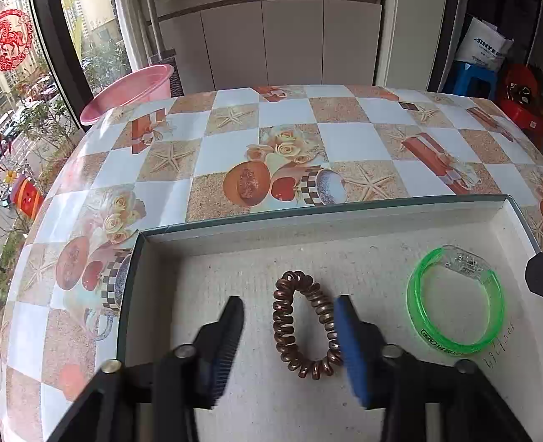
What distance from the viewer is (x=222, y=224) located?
157mm

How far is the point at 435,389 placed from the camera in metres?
0.055

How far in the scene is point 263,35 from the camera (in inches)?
40.32

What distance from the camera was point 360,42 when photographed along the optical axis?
3.364 feet

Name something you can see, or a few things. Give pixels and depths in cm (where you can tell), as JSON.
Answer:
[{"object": "box", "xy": [370, 218], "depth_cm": 16.1}, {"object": "coil bracelet", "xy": [304, 325]}]

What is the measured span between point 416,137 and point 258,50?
1.162 metres

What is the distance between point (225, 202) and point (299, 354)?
0.132 metres

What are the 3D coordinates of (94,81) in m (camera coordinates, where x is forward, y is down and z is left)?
(0.830, -0.632, 0.804)

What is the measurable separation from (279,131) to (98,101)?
0.982m

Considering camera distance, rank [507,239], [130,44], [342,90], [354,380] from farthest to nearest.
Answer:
[130,44]
[342,90]
[507,239]
[354,380]

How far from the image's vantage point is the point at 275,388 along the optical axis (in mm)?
121

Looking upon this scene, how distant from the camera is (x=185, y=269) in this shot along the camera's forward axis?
0.172 meters

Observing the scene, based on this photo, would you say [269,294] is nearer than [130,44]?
Yes

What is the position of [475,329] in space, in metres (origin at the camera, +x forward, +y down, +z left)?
(0.121, 0.071, -0.136)

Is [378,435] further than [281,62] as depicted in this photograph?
No

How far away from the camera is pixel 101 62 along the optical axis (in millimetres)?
854

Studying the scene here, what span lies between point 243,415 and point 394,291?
0.119 metres

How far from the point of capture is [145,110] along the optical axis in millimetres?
328
